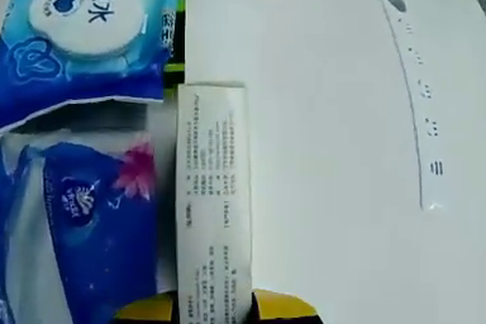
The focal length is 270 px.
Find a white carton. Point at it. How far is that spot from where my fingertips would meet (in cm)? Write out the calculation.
Where the fingertips would meet: at (237, 285), depth ≈ 12.8 cm
White carton: at (214, 219), depth ≈ 9.7 cm
Forward = object depth - fingertip depth = 9.7 - 12.8 = -3.1 cm
Right of the fingertips ≈ -1.2 cm
Down from the fingertips ≈ -3.9 cm
Distance = √(forward² + right² + down²) = √((-3.1)² + (-1.2)² + (-3.9)²) = 5.1 cm
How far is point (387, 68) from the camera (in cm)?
20.0
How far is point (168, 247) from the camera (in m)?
0.151
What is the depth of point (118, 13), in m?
0.120
